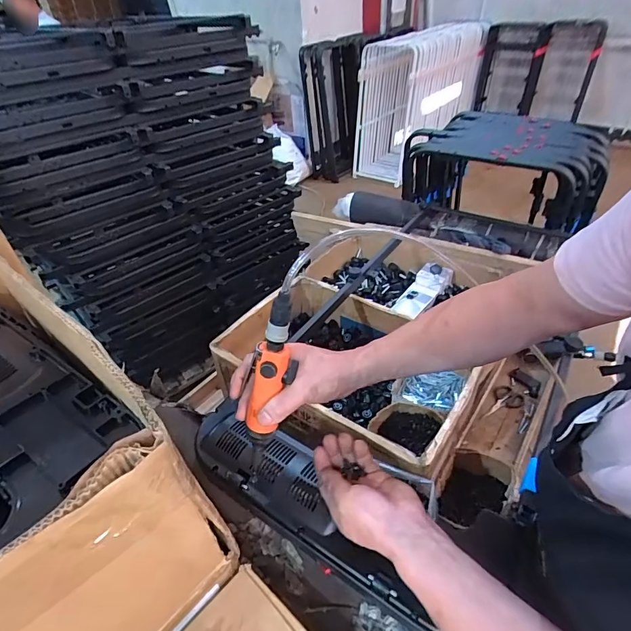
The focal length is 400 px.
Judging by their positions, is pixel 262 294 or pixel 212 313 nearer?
pixel 212 313

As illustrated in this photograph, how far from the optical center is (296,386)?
1.506 feet

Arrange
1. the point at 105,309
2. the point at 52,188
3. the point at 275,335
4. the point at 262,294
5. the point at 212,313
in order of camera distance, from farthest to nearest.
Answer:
1. the point at 262,294
2. the point at 212,313
3. the point at 105,309
4. the point at 52,188
5. the point at 275,335

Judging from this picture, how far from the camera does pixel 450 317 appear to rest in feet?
1.589

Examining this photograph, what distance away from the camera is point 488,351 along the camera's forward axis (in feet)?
1.607

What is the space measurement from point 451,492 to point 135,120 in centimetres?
143.5

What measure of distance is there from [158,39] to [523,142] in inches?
47.44

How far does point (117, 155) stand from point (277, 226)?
0.756 m

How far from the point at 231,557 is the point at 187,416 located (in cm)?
31.2

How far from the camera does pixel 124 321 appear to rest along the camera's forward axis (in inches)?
59.17

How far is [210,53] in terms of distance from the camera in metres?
1.413

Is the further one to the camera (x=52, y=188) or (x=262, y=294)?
(x=262, y=294)

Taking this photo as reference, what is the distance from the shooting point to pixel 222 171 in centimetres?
155.5

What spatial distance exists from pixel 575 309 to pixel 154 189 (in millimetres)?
1369

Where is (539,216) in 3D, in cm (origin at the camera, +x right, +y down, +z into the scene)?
(68.4, -30.2, 121.0)

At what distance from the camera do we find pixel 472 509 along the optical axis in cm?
76.4

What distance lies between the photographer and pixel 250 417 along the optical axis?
48.9cm

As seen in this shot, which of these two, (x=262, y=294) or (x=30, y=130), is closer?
(x=30, y=130)

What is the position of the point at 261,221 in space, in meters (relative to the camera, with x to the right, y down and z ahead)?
(-0.247, -0.430, 1.820)

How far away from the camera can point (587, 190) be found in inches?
44.84

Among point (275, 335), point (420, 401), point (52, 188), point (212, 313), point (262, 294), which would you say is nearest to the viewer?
point (275, 335)

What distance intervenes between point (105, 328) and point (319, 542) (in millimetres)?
1253

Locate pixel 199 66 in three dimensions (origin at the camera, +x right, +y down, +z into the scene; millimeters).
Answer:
(-416, -891, 1423)
